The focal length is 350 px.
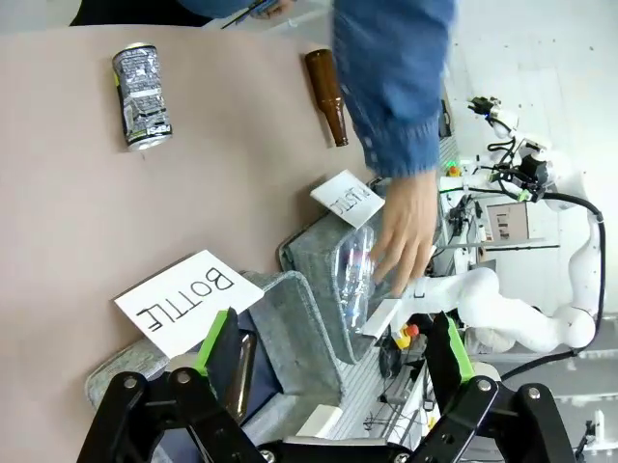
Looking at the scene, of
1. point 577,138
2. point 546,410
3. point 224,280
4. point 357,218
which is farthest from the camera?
point 577,138

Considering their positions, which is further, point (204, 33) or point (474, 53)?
point (474, 53)

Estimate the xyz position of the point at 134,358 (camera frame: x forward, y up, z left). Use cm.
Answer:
(31.6, -12.2, 17.0)

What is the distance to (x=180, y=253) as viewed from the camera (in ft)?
1.391

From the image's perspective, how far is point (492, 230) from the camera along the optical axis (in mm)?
2780

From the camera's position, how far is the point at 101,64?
339mm

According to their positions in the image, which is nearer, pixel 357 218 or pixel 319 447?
pixel 319 447

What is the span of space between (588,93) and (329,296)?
331.4 cm

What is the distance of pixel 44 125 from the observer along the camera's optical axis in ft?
0.932

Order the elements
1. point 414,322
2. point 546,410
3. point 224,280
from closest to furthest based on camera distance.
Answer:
point 546,410
point 224,280
point 414,322

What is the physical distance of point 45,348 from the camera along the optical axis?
10.38 inches

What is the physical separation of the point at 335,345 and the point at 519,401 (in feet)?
1.548

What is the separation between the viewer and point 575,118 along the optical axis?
234.1 centimetres

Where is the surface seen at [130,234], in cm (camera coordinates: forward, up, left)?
(37.2, 0.5, 19.7)

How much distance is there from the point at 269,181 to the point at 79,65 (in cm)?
34.3

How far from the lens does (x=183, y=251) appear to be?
1.407ft

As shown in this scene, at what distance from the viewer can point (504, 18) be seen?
7.618 feet

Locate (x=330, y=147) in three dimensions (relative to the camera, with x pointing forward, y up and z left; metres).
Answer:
(0.714, 0.192, -0.061)

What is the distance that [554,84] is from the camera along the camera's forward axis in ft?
7.671

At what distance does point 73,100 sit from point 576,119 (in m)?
3.538

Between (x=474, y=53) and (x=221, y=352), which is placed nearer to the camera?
(x=221, y=352)

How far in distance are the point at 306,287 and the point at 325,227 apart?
5.64 inches

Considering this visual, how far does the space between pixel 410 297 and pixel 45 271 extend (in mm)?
965
